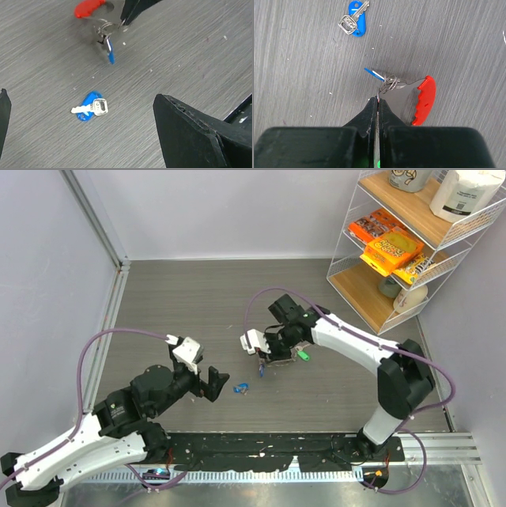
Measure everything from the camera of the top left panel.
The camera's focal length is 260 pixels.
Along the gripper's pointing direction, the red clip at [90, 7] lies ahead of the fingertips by 28.2 cm.
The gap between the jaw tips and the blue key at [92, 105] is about 22.7 cm.
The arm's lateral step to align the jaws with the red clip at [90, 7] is 0.7 cm to the right.
